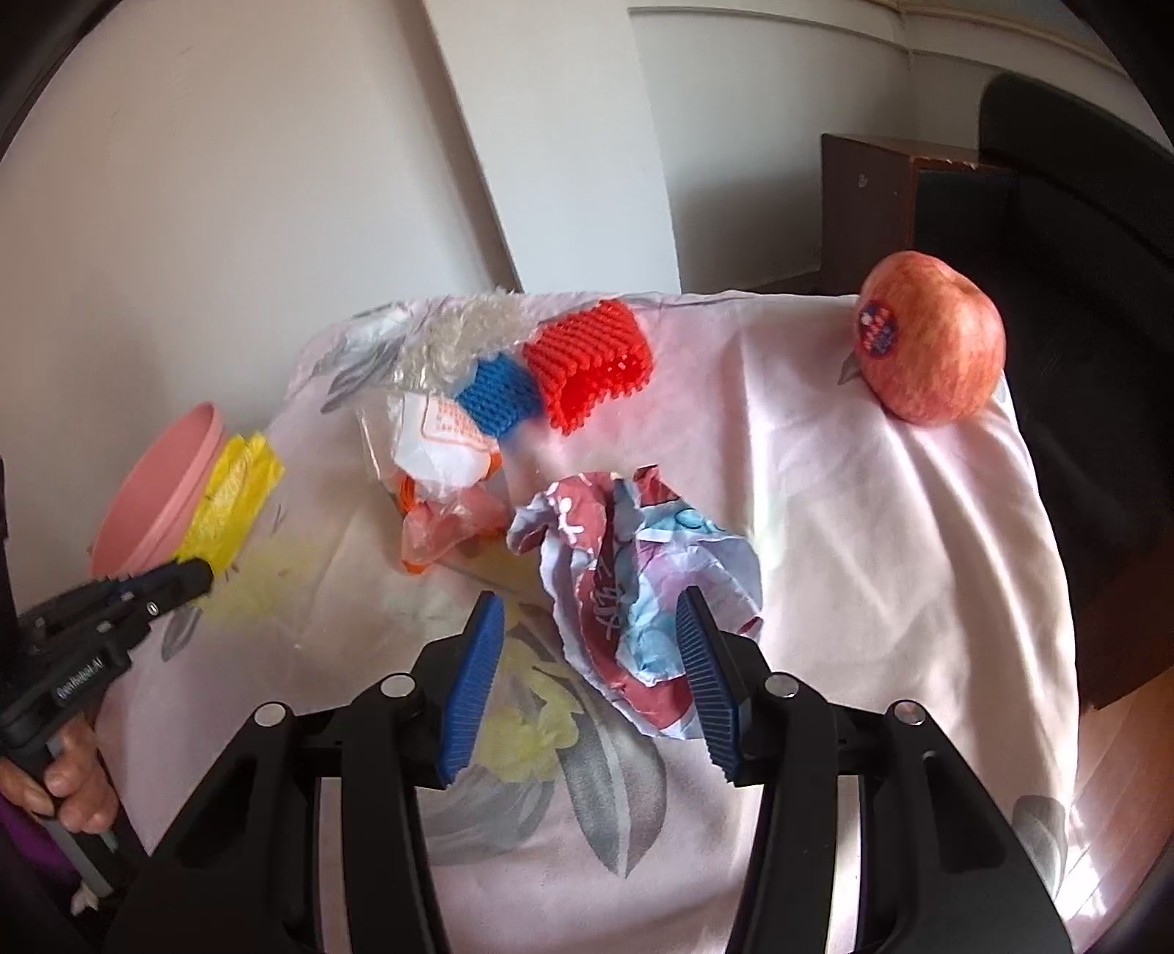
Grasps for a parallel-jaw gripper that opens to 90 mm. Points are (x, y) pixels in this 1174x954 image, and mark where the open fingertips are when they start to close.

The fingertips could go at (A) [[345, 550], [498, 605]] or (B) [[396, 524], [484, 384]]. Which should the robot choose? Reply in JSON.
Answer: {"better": "B", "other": "misses"}

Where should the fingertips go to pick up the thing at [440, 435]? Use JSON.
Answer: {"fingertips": [[355, 454], [505, 463]]}

